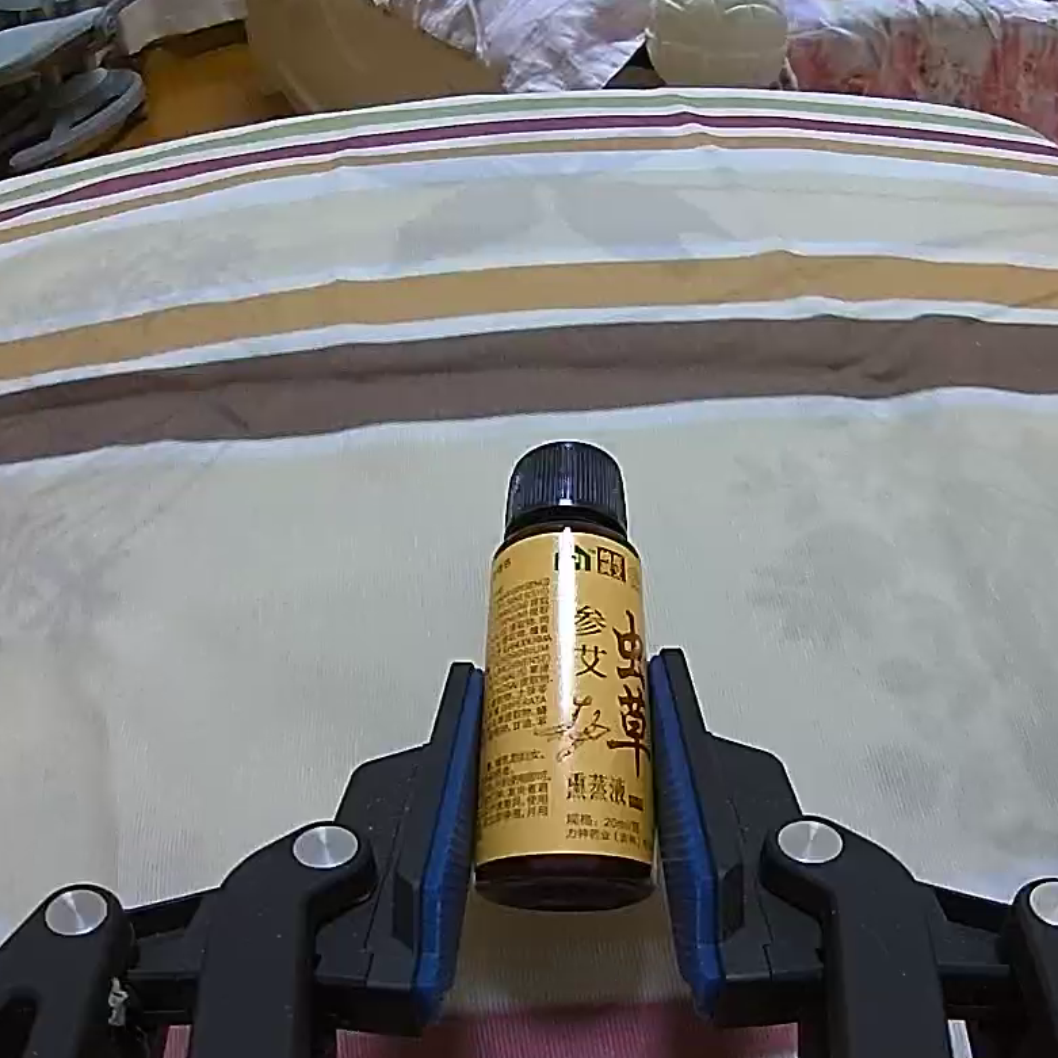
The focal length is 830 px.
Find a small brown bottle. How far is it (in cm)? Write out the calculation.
Position in the image: (566, 671)
Opposite edges: (484, 676), (646, 676)
Size in the image = 646 - 484 = 162 px
True size: about 2.1 cm
Distance from the camera = focal length * true size / size in the image = 830 * 2.1 / 162 = 10.8 cm
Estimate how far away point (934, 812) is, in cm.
12.0
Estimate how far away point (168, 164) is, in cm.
28.8
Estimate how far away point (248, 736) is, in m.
0.131
